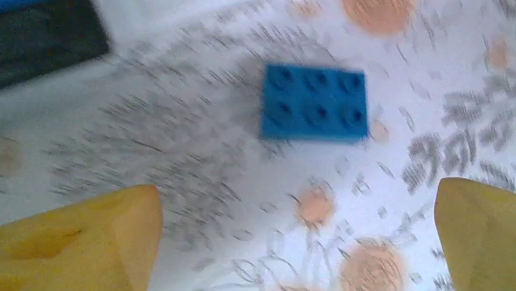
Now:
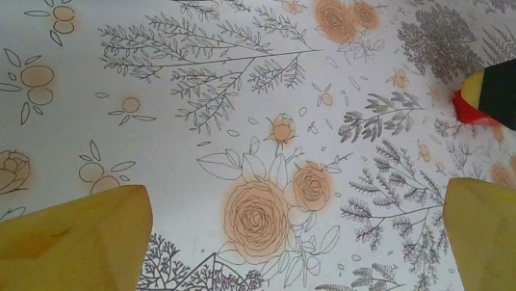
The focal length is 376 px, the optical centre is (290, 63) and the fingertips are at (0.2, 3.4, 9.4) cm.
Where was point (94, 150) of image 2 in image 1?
out of view
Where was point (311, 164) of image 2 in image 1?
[365, 242]
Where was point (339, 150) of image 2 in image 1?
[408, 206]
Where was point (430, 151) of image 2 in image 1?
out of view
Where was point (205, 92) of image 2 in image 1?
[195, 189]
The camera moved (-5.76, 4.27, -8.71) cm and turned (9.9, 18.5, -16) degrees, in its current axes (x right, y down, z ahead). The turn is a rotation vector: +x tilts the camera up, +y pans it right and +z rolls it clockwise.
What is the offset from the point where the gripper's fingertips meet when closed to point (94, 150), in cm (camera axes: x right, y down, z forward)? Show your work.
Match in image 1: out of view, so can't triangulate
Depth by eye ≈ 17.1 cm
Right of the camera = (x - centre x) × depth / focal length = (94 - 290) × 17.1 / 376 = -8.9 cm
Down from the camera = (y - centre y) × depth / focal length = (150 - 63) × 17.1 / 376 = 4.0 cm
Offset = (right, down, depth) - fingertips = (-8.9, 4.0, 17.1) - (0.2, 3.4, 9.4) = (-9.1, 0.6, 7.7) cm
Would the fingertips close on that exact spot? no
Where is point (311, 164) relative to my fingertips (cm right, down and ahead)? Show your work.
Match in image 1: (365, 242)
Lens distortion: small
Without the rotation = (365, 242) rotated by (-9.9, -18.5, 16) degrees = (177, 330)
Parallax in y = 330 - 164 = 166 px
Pixels from centre = 330 - 63 = 267 px
Depth = (focal length × move down - pixels from centre × move ahead) / parallax = (376 × 4.27 - 267 × (-8.71)) / 166 = (1605.52 - (-2325.57)) / 166 = 3931.09 / 166 = 23.7 cm
Right of the camera = (x - centre x) × depth / focal length = (311 - 290) × 23.7 / 376 = 1.3 cm
Down from the camera = (y - centre y) × depth / focal length = (164 - 63) × 23.7 / 376 = 6.4 cm
Offset = (right, down, depth) - fingertips = (1.3, 6.4, 23.7) - (0.2, 3.4, 9.4) = (1.1, 3.0, 14.3) cm
Would the fingertips close on that exact spot? no
